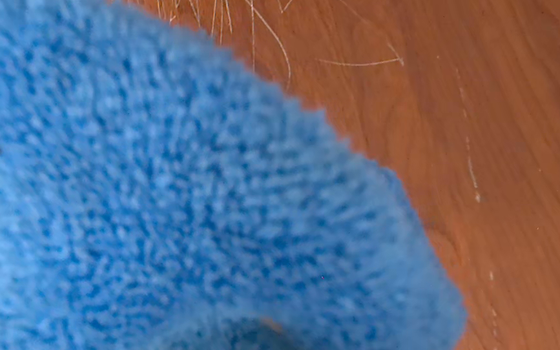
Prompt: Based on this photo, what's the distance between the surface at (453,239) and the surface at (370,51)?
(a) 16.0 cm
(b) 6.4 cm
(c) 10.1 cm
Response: c

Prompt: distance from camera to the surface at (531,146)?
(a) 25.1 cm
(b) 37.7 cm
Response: a

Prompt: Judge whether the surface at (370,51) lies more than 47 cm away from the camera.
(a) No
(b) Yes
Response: a

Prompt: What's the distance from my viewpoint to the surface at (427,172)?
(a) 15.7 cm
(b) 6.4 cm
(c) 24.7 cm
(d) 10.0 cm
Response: c

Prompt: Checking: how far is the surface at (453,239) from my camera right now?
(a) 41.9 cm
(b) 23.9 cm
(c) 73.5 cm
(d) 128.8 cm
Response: b

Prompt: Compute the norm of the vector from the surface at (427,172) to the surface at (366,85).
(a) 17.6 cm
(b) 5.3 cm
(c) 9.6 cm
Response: b

